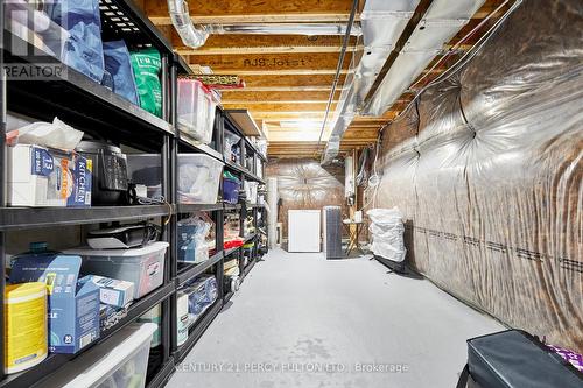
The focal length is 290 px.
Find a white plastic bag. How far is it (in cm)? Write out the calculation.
Pixel: (47, 135)
Endpoints: (6, 134), (82, 135)
Size in pixels = √((82 - 6)² + (135 - 134)²) = 76 px
True size ≈ 21.7 cm
Depth = focal length · true size / size in pixels = 290 · 21.7 / 76 = 82.8 cm
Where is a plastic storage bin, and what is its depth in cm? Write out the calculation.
Pixel: (127, 265)
Endpoints: (65, 252), (163, 269)
Size in pixels = √((163 - 65)² + (269 - 252)²) = 99 px
True size ≈ 40.5 cm
Depth = focal length · true size / size in pixels = 290 · 40.5 / 99 = 118.6 cm
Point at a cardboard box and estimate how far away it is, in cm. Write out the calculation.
Pixel: (63, 298)
Endpoints: (39, 254), (88, 344)
Size in pixels = √((88 - 39)² + (344 - 254)²) = 102 px
True size ≈ 30.9 cm
Depth = focal length · true size / size in pixels = 290 · 30.9 / 102 = 87.9 cm
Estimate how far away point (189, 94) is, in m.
1.57
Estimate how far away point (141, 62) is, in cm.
133.6
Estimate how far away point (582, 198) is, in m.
1.36
